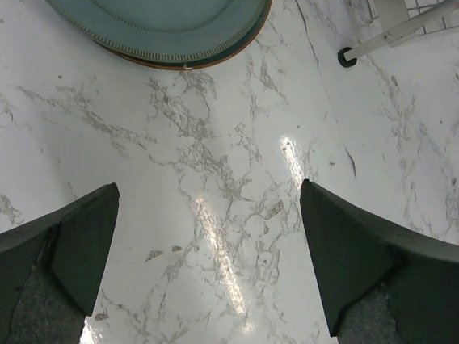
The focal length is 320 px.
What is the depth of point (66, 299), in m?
0.096
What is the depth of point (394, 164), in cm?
38.7
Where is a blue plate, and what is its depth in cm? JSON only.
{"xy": [157, 9], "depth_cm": 27.2}
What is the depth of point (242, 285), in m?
0.301
